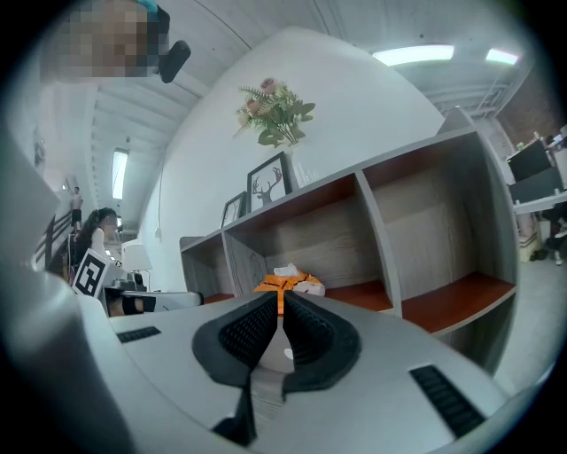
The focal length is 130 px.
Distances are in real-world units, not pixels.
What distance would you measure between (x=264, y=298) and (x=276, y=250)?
30.2cm

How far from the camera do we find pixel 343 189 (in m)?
0.238

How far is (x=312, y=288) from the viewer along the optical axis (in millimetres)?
247

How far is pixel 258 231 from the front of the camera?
42.4cm

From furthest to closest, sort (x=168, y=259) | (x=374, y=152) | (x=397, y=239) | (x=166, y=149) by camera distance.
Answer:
(x=166, y=149)
(x=168, y=259)
(x=374, y=152)
(x=397, y=239)

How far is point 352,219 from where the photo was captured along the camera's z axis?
29.5 cm

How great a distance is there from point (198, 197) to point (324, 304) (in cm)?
83.5

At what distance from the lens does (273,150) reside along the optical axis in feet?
1.401

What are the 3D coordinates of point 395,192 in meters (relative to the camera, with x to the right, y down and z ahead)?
(0.251, -0.073, 0.245)

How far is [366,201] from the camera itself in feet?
0.578

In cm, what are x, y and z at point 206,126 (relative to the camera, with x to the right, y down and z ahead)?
(-55.9, -72.4, 76.8)

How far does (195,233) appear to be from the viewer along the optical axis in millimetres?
685

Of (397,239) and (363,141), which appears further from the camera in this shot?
(363,141)

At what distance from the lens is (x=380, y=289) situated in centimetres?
20.8

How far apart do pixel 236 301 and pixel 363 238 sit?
0.959 ft

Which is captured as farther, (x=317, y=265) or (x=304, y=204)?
(x=317, y=265)

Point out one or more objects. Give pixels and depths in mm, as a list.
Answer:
- pack [291, 284]: 249 mm

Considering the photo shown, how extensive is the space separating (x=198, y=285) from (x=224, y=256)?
17.0 cm
